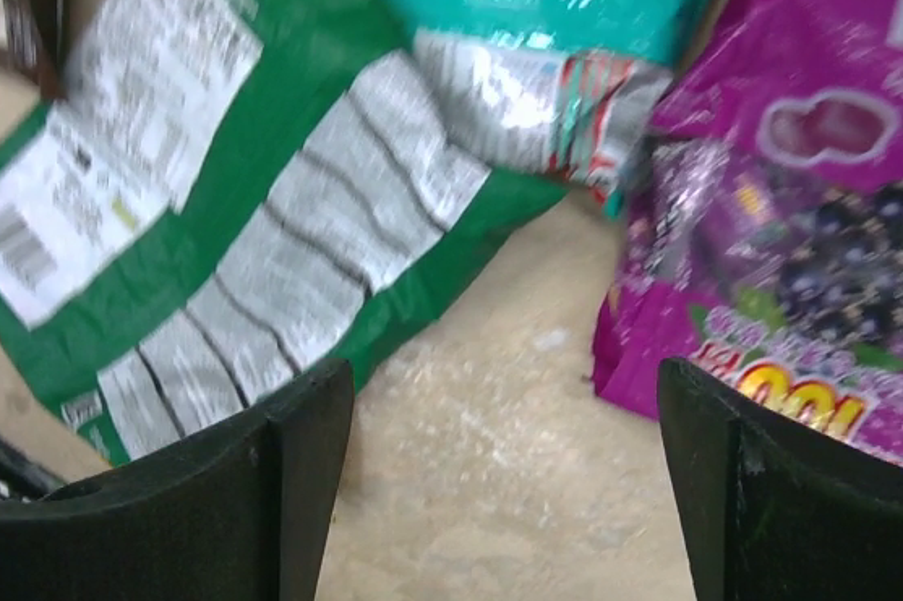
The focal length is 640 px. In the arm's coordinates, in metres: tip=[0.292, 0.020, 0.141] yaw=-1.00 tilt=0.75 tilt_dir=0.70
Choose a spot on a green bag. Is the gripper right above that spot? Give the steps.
Green bag: at (247, 203)
Where the gripper would land: (543, 293)
Gap right in the image: about -0.115 m
Gap up in the image: about 0.039 m
Image right, in the arm's axes = (cos(yaw), sin(yaw)) = (cos(-1.00), sin(-1.00)) = (0.540, -0.841)
Image up, in the arm's axes = (-sin(yaw), cos(yaw)) = (0.841, 0.540)
Move = gap right * image right + gap up * image up = -0.115 * (0.540, -0.841) + 0.039 * (0.841, 0.540) = (-0.029, 0.118) m
Target = tip + move = (0.292, 0.020) + (-0.029, 0.118) = (0.263, 0.138) m
Length of the move = sqrt((-0.029)^2 + 0.118^2) = 0.122 m
Lined up (within 0.02 m)? 0.122 >= 0.02, so no
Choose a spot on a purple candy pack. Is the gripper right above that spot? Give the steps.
Purple candy pack: at (819, 253)
Where the gripper would land: (543, 293)
Gap right in the image: about 0.096 m
Gap up in the image: about 0.022 m
Image right, in the arm's axes = (cos(yaw), sin(yaw)) = (cos(-1.00), sin(-1.00)) = (0.540, -0.841)
Image up, in the arm's axes = (-sin(yaw), cos(yaw)) = (0.841, 0.540)
Move = gap right * image right + gap up * image up = 0.096 * (0.540, -0.841) + 0.022 * (0.841, 0.540) = (0.070, -0.069) m
Target = tip + move = (0.292, 0.020) + (0.070, -0.069) = (0.362, -0.049) m
Length of the move = sqrt(0.070^2 + (-0.069)^2) = 0.098 m
Lined up (within 0.02 m)? 0.098 >= 0.02, so no
